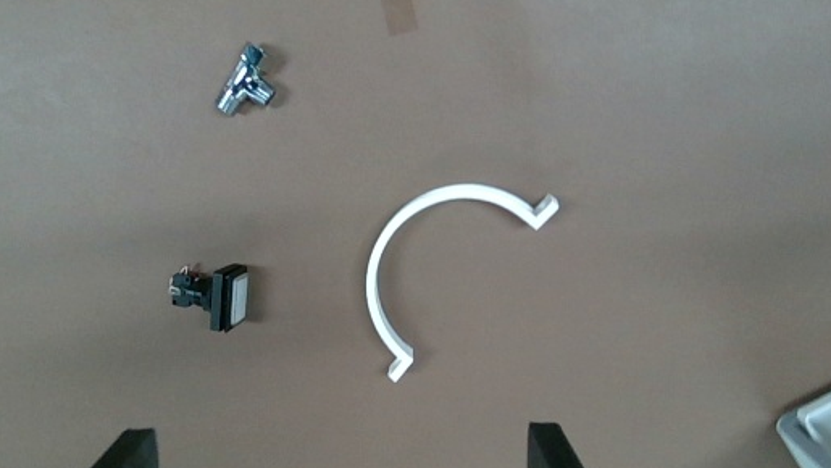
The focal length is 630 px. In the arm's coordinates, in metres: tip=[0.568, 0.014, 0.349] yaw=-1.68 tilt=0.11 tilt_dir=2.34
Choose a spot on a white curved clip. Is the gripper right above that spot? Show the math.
White curved clip: pixel (536, 215)
Where the gripper would land: (402, 206)
Error right in the picture ≈ 0.104 m
Error up in the picture ≈ -0.007 m
Picture right, in the arm's axes = (cos(yaw), sin(yaw)) = (cos(-1.68), sin(-1.68)) = (-0.109, -0.994)
Picture up, in the arm's axes = (-sin(yaw), cos(yaw)) = (0.994, -0.109)
Move = error right × picture right + error up × picture up = 0.104 × (-0.109, -0.994) + (-0.007) × (0.994, -0.109) = (-0.018, -0.103) m
Goal = tip + move = (0.568, 0.014) + (-0.018, -0.103) = (0.550, -0.089) m
Distance to move = √((-0.018)² + (-0.103)²) = 0.105 m
Lined up (within 0.02 m)? 0.105 ≥ 0.02, so no
